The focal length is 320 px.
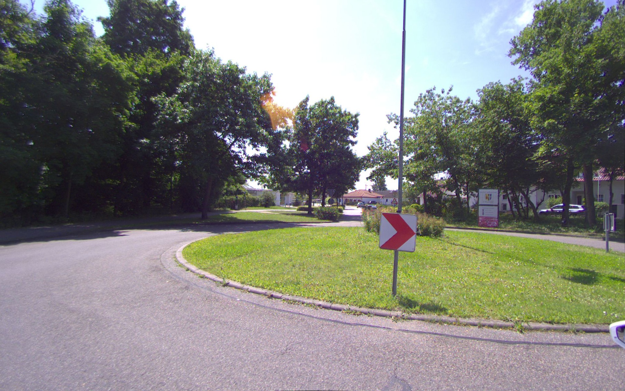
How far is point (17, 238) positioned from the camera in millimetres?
10765

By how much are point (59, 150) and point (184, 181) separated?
14746 mm

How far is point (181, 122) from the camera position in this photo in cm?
2058

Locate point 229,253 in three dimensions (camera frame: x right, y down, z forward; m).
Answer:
(-1.97, 1.23, 7.42)

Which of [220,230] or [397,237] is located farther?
[220,230]

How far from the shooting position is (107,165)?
69.5 ft

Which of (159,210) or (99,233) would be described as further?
(159,210)

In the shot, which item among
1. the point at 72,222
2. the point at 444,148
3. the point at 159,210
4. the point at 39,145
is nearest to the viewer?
the point at 39,145

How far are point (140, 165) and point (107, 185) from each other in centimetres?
248

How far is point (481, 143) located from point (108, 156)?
25996 millimetres

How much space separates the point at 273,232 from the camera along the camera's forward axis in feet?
37.5

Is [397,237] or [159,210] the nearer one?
[397,237]

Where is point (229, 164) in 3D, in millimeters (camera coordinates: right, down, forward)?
(-5260, -2005, 19704)

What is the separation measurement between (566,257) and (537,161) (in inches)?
744

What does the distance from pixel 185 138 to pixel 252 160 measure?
5.37 meters

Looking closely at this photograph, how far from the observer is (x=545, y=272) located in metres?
6.07

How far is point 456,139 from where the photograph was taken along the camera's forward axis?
3309 cm

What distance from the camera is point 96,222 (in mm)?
16184

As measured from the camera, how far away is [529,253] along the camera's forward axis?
7.69 metres

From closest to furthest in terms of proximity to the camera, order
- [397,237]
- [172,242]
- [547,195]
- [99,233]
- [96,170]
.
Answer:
[397,237] < [172,242] < [99,233] < [96,170] < [547,195]

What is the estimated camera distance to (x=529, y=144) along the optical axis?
79.0 ft

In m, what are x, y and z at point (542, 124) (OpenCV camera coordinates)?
(12.44, -3.85, 17.53)

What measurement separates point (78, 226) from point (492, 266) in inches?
624
